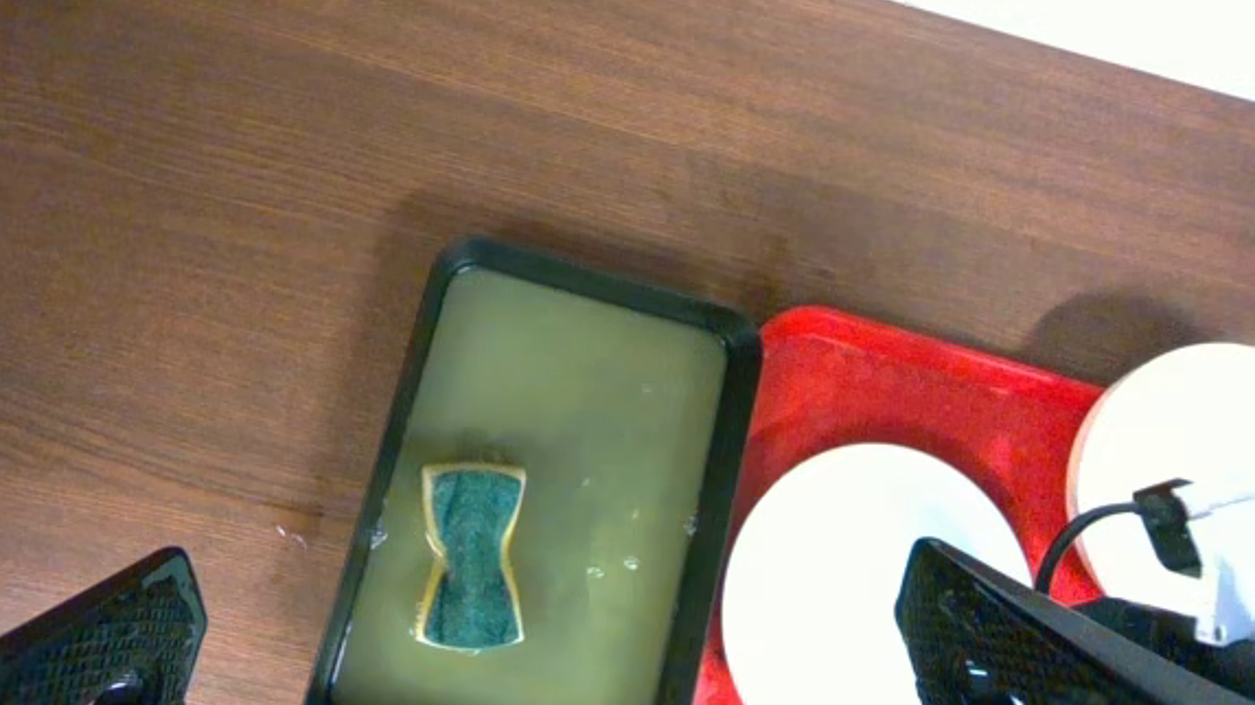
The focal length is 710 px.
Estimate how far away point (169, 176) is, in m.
0.412
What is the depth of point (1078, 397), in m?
0.446
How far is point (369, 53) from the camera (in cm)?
44.0
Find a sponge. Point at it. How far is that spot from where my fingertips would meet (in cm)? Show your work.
Where the fingertips would meet: at (549, 583), depth ≈ 9.5 cm
Sponge: at (474, 491), depth ≈ 37.3 cm
Forward = object depth - fingertip depth = 37.3 - 9.5 = 27.8 cm
Right of the fingertips ≈ -4.2 cm
Down from the fingertips ≈ 5.0 cm
Straight-line distance = sqrt(forward^2 + right^2 + down^2) = sqrt(27.8^2 + (-4.2)^2 + 5.0^2) = 28.6 cm
